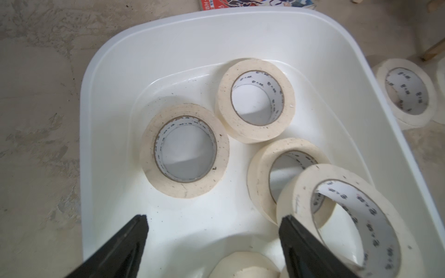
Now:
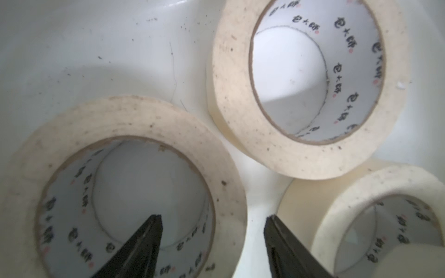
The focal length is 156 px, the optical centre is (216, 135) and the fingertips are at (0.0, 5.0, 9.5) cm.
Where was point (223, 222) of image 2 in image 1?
[220, 150]
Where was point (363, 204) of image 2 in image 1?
[280, 152]
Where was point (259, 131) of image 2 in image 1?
[234, 118]
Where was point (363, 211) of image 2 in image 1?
[280, 155]
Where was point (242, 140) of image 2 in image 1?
[227, 121]
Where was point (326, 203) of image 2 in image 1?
[264, 151]
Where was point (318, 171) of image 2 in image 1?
[258, 135]
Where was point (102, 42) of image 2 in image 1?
[174, 88]
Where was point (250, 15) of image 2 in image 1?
[231, 81]
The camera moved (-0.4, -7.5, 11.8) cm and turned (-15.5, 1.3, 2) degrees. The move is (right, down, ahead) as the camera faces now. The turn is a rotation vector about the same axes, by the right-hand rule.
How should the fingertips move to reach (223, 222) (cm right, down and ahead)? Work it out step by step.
Match in image 1: (220, 150)
Lens distortion: small
Without the rotation = (220, 150) rotated by (15.5, -1.3, -2) degrees = (216, 107)
Disparity in y = 107 − 222 = -115 px
Pixels from centre = 107 − 135 = -28 px
Depth = (focal length × move down − pixels from centre × move ahead) ÷ disparity = (156 × (-7.5) − (-28) × 11.8) ÷ (-115) = (-1170 − (-330.4)) ÷ (-115) = -839.6 ÷ (-115) = 7.3 cm
Right of the camera ≈ 0.4 cm
Down from the camera ≈ 3.8 cm
From the fingertips = (right, down, depth) − fingertips = (0.4, 3.8, 7.3) − (0.0, 5.0, 9.5) = (0.4, -1.2, -2.2) cm
Is that point where the fingertips would close? no
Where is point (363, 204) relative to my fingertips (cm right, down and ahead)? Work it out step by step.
Match in image 1: (280, 152)
Lens distortion: small
Without the rotation = (280, 152) rotated by (15.5, -1.3, -2) degrees = (276, 107)
Disparity in y = 107 − 204 = -97 px
Pixels from centre = 107 − 135 = -28 px
Depth = (focal length × move down − pixels from centre × move ahead) ÷ disparity = (156 × (-7.5) − (-28) × 11.8) ÷ (-97) = (-1170 − (-330.4)) ÷ (-97) = -839.6 ÷ (-97) = 8.7 cm
Right of the camera ≈ 8.3 cm
Down from the camera ≈ 3.6 cm
From the fingertips = (right, down, depth) − fingertips = (8.3, 3.6, 8.7) − (0.0, 5.0, 9.5) = (8.3, -1.4, -0.8) cm
Is that point where the fingertips would close? no
